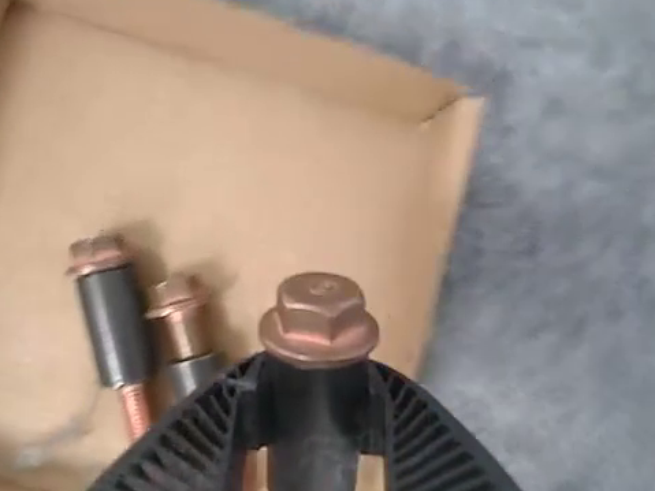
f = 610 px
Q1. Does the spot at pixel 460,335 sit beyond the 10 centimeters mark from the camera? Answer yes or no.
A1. Yes

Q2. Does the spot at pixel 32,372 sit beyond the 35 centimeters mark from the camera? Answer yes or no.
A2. No

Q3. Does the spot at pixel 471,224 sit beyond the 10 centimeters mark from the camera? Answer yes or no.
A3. Yes

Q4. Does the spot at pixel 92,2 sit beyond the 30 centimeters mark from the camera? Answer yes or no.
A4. No

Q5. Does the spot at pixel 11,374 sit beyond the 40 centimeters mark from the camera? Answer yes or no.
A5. No

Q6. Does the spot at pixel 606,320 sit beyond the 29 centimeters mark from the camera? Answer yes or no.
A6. No

